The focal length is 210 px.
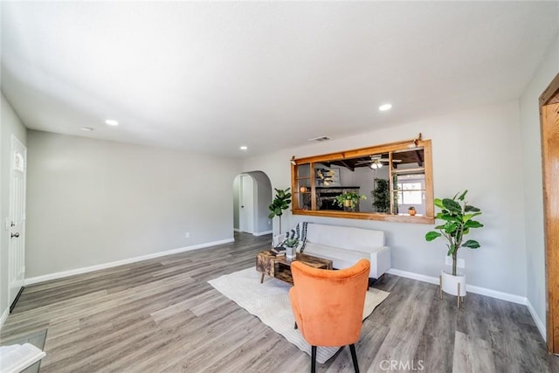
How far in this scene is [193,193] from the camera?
5.67 m

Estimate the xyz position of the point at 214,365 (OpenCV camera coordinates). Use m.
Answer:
(-0.56, 1.54, 1.80)

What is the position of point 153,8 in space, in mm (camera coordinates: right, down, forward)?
(-774, -1093, 1279)

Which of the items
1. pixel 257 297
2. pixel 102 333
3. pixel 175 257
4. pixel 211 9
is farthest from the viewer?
pixel 175 257

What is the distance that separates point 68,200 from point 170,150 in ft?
7.05

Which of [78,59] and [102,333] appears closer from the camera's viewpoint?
[78,59]

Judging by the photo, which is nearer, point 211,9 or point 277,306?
point 211,9

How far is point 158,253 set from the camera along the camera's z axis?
4.99m

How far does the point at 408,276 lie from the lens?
11.6 ft

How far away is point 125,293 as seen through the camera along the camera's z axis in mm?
3129

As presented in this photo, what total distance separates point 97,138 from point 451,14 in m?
5.58

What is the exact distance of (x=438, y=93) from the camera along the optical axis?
2.48 m

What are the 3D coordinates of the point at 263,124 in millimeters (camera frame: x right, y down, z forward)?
(-271, -1039, 3494)

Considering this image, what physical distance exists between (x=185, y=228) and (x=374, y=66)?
5382 millimetres

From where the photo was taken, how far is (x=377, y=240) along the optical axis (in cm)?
368

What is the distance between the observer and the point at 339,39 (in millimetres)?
1573

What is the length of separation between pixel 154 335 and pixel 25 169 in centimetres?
367

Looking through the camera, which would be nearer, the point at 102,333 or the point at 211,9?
the point at 211,9

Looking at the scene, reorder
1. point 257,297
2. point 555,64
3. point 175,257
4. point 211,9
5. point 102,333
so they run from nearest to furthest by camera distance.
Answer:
point 211,9 → point 555,64 → point 102,333 → point 257,297 → point 175,257

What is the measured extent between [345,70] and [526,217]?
2.92m

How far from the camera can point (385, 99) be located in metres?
2.61

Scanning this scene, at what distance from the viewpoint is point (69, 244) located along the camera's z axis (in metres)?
3.91

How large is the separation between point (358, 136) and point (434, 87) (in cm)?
188
